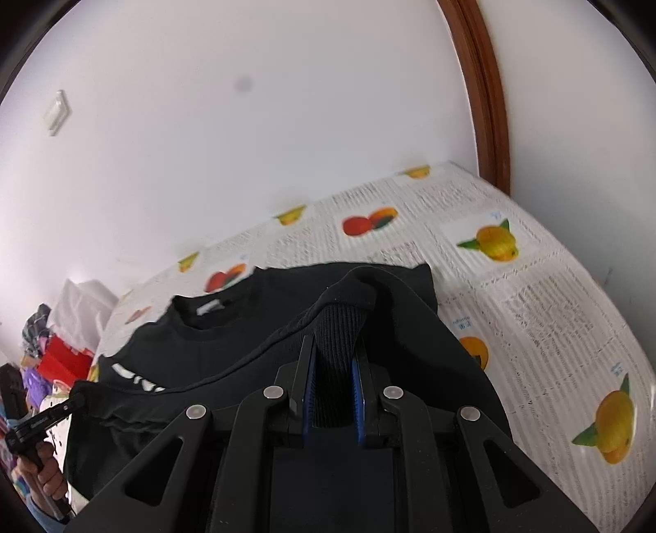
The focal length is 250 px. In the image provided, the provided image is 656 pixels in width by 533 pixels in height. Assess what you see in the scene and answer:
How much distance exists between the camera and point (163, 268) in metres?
0.531

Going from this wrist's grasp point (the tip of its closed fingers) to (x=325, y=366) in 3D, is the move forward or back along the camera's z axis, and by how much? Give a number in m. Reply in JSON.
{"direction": "back", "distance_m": 0.027}

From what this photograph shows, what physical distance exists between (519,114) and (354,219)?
0.375m

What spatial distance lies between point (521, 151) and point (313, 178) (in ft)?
1.356

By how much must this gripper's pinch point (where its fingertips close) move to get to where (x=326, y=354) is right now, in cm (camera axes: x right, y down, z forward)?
(-0.4, -0.5, -2.5)

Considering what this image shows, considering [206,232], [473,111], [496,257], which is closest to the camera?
[496,257]

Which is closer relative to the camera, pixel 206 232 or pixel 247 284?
pixel 247 284

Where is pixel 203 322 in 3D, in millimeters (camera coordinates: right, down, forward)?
(-178, 59, 313)

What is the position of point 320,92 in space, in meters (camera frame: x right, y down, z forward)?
(-0.022, -0.318, 0.345)

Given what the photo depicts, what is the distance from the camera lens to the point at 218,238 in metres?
0.509

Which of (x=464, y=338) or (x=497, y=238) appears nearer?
(x=464, y=338)

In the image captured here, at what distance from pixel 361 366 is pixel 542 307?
8.20 inches

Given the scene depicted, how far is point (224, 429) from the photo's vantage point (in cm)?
6.2

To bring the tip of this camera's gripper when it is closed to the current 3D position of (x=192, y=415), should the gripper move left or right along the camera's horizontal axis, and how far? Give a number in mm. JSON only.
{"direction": "left", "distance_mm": 44}

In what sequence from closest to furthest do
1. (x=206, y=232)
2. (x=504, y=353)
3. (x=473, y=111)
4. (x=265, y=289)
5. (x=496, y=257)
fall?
1. (x=504, y=353)
2. (x=496, y=257)
3. (x=265, y=289)
4. (x=473, y=111)
5. (x=206, y=232)

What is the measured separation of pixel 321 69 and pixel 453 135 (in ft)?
0.927

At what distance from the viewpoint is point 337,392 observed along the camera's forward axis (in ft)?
0.335

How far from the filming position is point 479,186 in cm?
34.0

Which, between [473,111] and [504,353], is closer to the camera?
[504,353]

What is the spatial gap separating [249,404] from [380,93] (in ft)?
1.557

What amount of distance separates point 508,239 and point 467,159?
29.3cm

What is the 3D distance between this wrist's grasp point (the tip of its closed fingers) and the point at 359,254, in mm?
205

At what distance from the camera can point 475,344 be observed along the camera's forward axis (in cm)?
18.8

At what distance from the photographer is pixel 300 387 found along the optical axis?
3.08 inches

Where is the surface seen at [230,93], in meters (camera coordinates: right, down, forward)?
(-0.177, -0.319, 0.324)

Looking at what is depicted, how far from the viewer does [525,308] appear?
0.188 m

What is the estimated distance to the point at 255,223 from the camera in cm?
49.4
